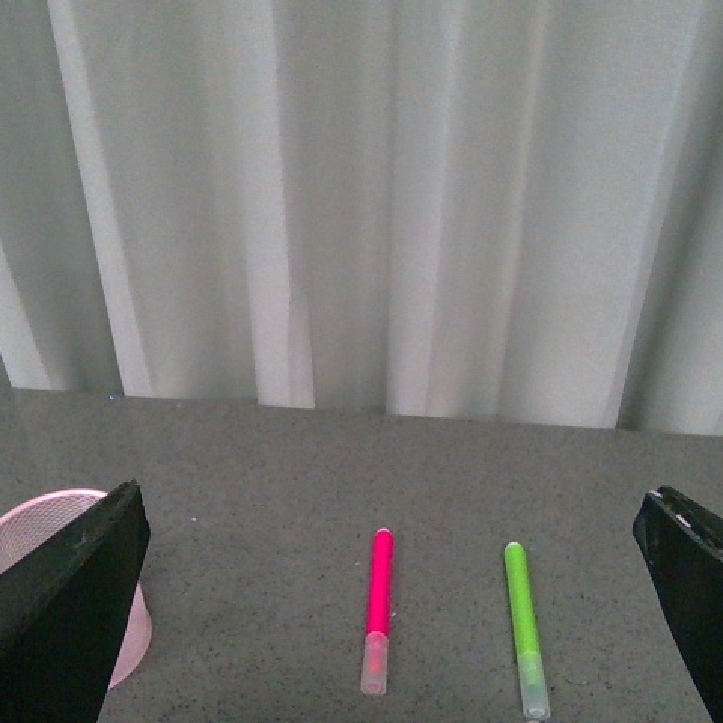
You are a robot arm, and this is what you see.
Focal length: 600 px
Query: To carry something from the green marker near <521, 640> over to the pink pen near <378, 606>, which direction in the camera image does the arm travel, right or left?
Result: left
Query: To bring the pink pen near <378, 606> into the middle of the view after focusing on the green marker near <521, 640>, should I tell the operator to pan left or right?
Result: left
